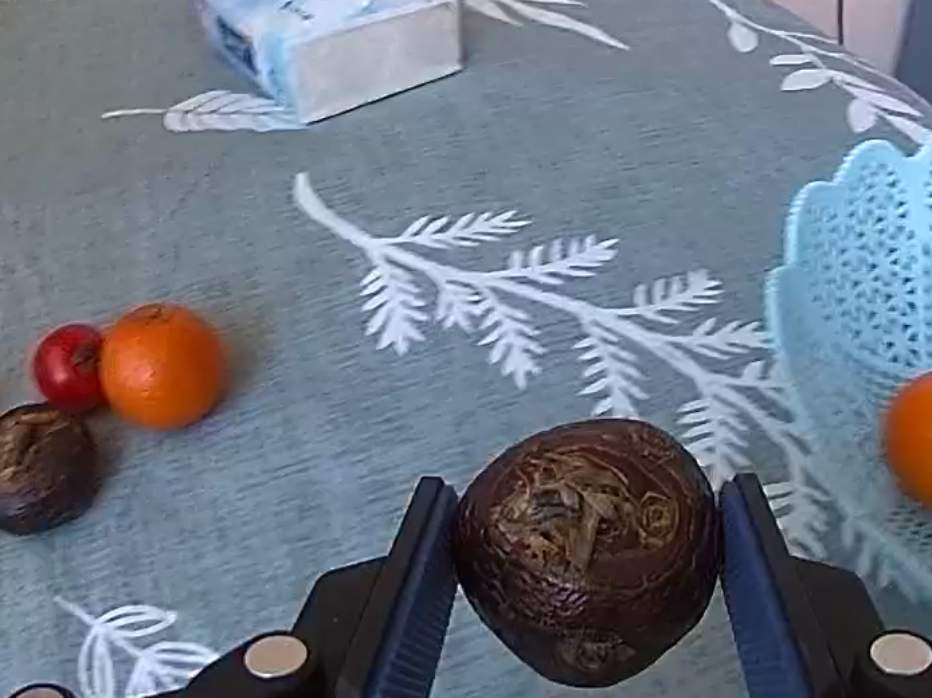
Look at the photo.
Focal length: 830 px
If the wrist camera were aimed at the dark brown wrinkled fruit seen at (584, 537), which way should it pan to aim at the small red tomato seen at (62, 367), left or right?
left
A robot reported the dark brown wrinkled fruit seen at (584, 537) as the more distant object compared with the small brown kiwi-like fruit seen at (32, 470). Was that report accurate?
no
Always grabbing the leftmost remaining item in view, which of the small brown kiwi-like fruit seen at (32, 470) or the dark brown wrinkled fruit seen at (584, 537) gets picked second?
the dark brown wrinkled fruit
